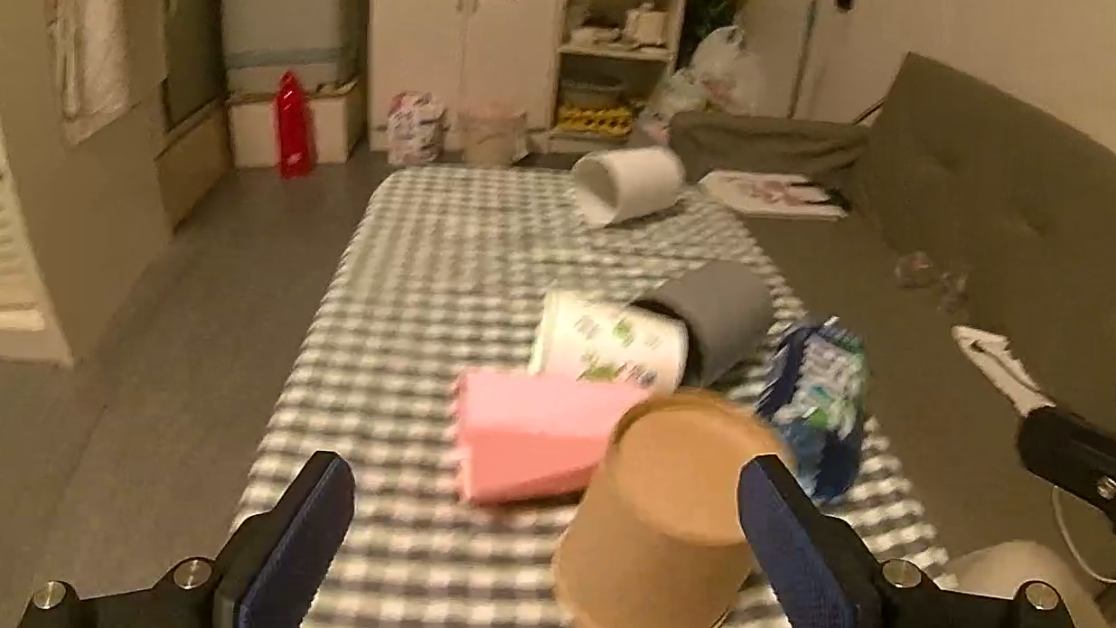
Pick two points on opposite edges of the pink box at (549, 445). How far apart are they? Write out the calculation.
True span ≈ 5.9 cm
Opposite edges: (547, 495), (552, 374)
Apparent span = sqrt((552 - 547)^2 + (495 - 374)^2) = 121 px
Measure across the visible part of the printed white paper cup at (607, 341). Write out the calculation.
True span ≈ 8.7 cm
Opposite edges: (536, 330), (687, 354)
Apparent span = sqrt((687 - 536)^2 + (354 - 330)^2) = 153 px
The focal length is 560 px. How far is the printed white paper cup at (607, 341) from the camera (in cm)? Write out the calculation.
Distance = focal length * true span / apparent span = 560 * 8.7 / 153 = 31.8 cm
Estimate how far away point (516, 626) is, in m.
0.21
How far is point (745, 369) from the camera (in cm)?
37.8
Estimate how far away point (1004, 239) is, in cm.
80.7
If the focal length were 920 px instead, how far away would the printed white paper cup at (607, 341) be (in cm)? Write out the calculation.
Distance = focal length * true span / apparent span = 920 * 8.7 / 153 = 52.3 cm
